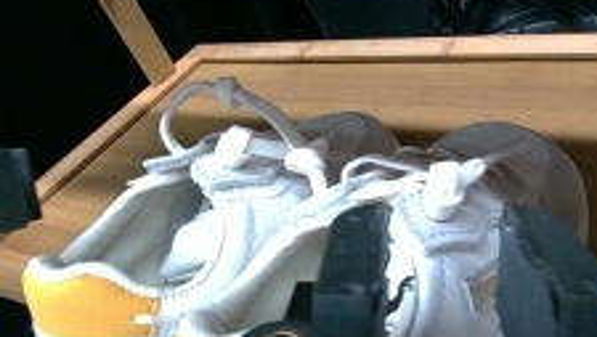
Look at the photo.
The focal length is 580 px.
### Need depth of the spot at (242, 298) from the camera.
132 millimeters

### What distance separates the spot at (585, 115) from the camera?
246 millimeters

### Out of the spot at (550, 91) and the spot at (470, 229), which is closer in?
the spot at (470, 229)

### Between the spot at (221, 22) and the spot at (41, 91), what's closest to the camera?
the spot at (41, 91)

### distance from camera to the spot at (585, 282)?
74 millimeters

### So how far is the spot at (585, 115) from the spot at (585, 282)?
198 millimeters

